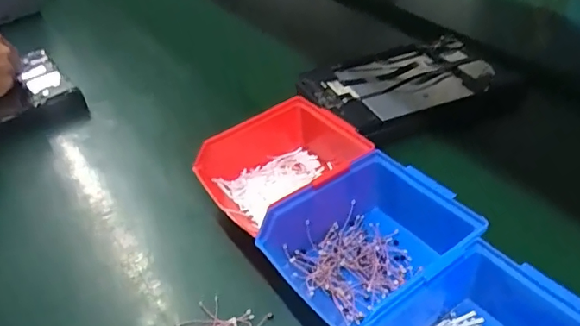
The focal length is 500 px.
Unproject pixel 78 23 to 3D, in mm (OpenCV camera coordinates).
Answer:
(-438, -288, 1028)

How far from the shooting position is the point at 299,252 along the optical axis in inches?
16.97

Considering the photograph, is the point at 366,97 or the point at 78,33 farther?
the point at 78,33

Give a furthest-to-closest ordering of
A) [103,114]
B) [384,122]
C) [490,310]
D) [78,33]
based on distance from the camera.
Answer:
[78,33]
[103,114]
[384,122]
[490,310]

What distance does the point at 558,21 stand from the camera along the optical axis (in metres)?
1.104

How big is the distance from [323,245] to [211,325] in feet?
0.374

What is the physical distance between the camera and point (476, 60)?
64.3 cm

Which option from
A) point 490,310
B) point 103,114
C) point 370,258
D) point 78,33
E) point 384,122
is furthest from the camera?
point 78,33

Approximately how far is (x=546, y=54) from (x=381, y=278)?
0.994 meters

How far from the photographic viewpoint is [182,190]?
19.43 inches

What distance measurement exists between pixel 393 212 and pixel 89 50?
2.614 feet

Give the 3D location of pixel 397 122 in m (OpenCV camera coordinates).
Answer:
(0.122, -0.047, 0.565)

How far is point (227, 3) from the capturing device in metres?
1.204

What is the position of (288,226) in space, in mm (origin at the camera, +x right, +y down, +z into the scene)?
(-1, 52, 410)

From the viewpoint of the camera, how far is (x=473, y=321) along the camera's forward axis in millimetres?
371

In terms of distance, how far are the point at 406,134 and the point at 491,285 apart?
9.20 inches

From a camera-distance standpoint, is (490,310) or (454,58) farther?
(454,58)

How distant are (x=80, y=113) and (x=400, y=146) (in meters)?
0.397

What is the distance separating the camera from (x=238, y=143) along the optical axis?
49.0cm

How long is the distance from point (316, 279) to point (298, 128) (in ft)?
0.581

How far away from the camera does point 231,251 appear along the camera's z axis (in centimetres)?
44.1

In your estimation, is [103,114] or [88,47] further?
[88,47]

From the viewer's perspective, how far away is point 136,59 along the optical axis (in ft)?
3.388
